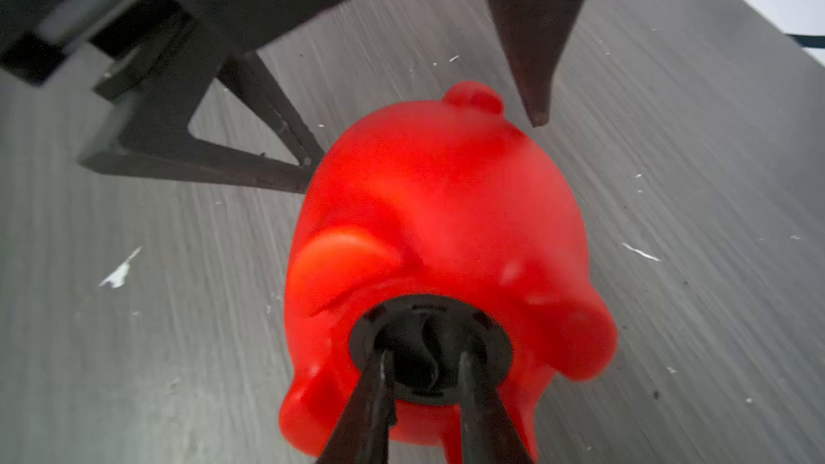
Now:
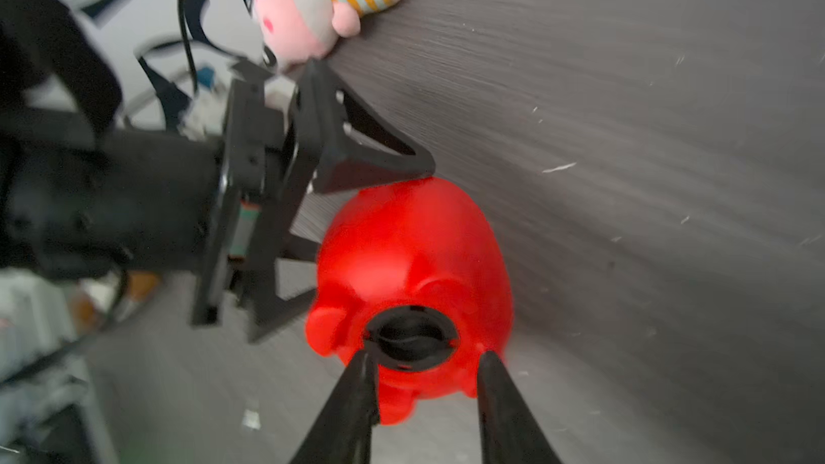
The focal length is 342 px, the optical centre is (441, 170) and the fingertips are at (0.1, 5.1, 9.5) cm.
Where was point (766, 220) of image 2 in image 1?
out of view
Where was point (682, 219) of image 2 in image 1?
[746, 398]
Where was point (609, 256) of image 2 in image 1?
[657, 384]
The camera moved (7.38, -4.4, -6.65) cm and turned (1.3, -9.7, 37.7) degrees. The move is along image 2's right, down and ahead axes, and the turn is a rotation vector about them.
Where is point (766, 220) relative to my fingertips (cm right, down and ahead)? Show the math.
In image 1: out of view, so can't triangulate
Depth ≈ 19.6 cm
Right of the camera ≈ 18.7 cm
Down from the camera ≈ 2.7 cm
Offset = (right, down, depth) − fingertips = (18.7, 2.7, 19.6) − (0.1, 5.1, 9.5) = (18.6, -2.4, 10.1) cm
Between the fingers? no
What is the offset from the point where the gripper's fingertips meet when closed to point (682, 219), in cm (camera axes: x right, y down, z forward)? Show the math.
In image 1: (746, 398)
Lens distortion: small
With the camera's turn undone = (746, 398) rotated by (-1.3, 9.7, -37.7) degrees = (978, 149)
Disparity in x = 978 − 682 = 296 px
Pixels from centre = 978 − 441 = 537 px
Depth = (focal length × move right − pixels from centre × move ahead) ÷ disparity = (342 × 7.38 − 537 × (-6.65)) ÷ 296 = (2523.96 − (-3571.05)) ÷ 296 = 6095.01 ÷ 296 = 20.6 cm
Right of the camera ≈ 14.5 cm
Down from the camera ≈ 2.8 cm
Offset = (right, down, depth) − fingertips = (14.5, 2.8, 20.6) − (0.1, 5.1, 9.5) = (14.4, -2.3, 11.1) cm
Between the fingers? no
